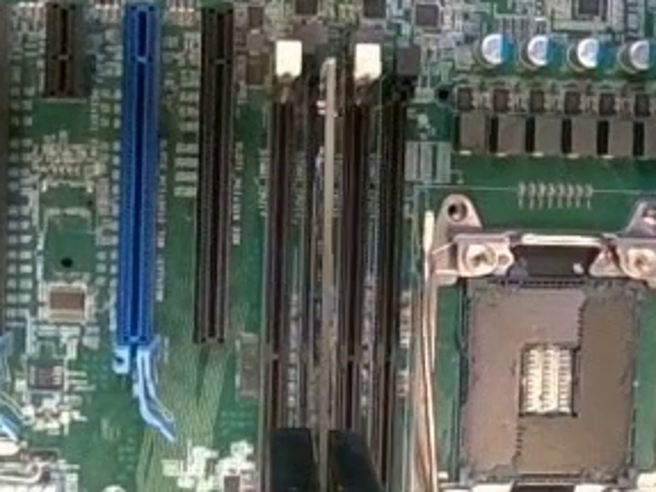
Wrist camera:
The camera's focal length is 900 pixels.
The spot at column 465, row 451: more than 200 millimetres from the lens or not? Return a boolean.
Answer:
true
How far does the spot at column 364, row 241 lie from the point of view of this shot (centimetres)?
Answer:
roughly 25.0 centimetres
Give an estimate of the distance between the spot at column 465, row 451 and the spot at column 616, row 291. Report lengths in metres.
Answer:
roughly 0.062 metres
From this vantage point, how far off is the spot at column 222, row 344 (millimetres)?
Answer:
roughly 251 millimetres
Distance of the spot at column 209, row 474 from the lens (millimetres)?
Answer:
roughly 254 millimetres
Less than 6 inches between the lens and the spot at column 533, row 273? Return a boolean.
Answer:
false
